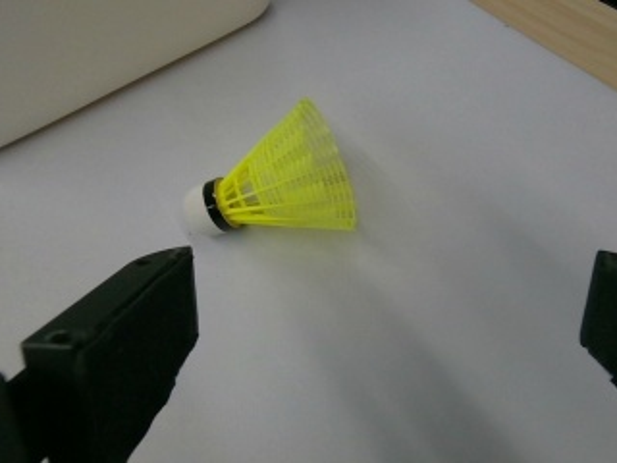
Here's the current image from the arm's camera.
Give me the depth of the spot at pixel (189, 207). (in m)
roughly 0.206 m
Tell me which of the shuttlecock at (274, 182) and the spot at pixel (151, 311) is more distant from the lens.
the shuttlecock at (274, 182)
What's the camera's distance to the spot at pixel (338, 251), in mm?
roughly 208 mm
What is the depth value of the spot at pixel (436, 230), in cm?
roughly 20.5 cm
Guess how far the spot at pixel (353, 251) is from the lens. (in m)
roughly 0.206 m
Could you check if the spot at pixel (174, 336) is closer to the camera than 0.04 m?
no
